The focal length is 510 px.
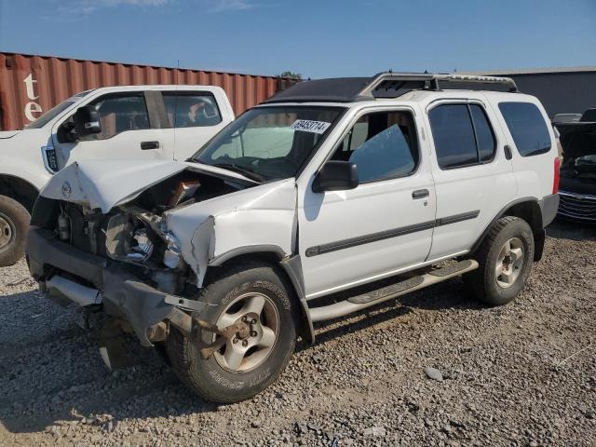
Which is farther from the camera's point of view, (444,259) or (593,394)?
(444,259)

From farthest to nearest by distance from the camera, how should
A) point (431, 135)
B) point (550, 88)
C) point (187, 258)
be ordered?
1. point (550, 88)
2. point (431, 135)
3. point (187, 258)

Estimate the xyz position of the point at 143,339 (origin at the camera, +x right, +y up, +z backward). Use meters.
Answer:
(-0.84, -0.63, -2.76)

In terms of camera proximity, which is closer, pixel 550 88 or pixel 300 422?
pixel 300 422

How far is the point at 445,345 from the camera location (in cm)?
409

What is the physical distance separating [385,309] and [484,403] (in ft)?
5.19

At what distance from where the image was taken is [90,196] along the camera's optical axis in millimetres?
3160

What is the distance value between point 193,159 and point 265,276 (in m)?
1.59

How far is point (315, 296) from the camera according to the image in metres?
3.55

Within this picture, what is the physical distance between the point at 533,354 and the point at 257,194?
8.25ft

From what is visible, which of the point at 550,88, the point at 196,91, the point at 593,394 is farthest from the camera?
the point at 550,88

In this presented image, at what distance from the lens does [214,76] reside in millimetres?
10344

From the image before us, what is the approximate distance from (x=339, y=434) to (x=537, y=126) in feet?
12.6

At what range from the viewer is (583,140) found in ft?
29.1

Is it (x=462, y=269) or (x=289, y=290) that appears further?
(x=462, y=269)

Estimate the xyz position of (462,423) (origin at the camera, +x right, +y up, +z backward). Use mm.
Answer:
(983, -1194, -3039)

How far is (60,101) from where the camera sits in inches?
351

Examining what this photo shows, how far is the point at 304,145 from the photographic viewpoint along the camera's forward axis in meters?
3.65

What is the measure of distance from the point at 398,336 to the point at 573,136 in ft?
22.2

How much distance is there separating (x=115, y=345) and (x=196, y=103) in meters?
4.70

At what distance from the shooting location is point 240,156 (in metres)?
4.02

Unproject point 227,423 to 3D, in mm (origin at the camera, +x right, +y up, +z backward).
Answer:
(-416, -1183, -3010)

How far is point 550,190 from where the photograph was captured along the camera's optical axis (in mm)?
5207
